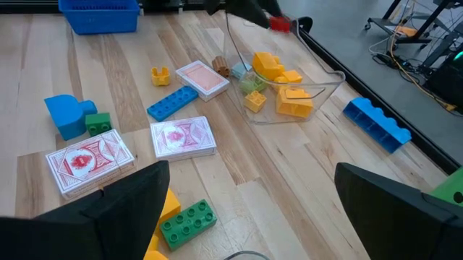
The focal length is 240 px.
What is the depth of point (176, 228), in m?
0.279
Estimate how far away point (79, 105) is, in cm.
35.3
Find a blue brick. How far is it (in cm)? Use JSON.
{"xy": [391, 136], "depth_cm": 44.9}
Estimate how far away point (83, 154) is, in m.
0.316
